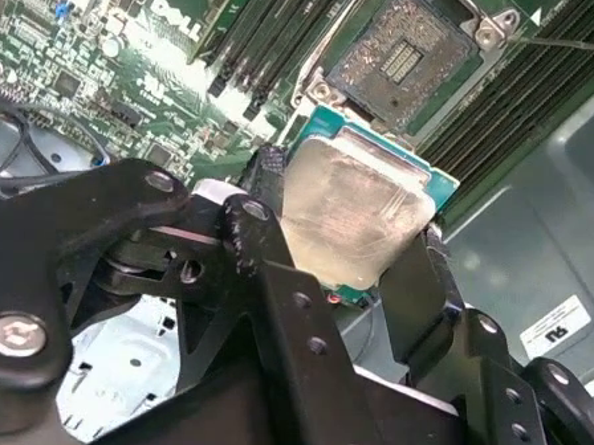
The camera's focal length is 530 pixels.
Between pixel (218, 387) and the cpu located at (350, 197), the lens is nearest to pixel (218, 387).
Pixel (300, 52) lies at a distance from the cpu located at (350, 197) of about 5.8 in.
Of pixel (244, 196) and pixel (508, 309), the more remote from the camera is pixel (508, 309).
From where the picture was taken, pixel (174, 405) is about 2.7 in away.
Seen from the camera, pixel (43, 335) lies at a depth of 2.4 in.
The additional distance from the camera to pixel (300, 52), beyond pixel (333, 223), is 4.7 in.
The segment joining pixel (508, 309) and pixel (218, 387) has a length of 8.0 in.
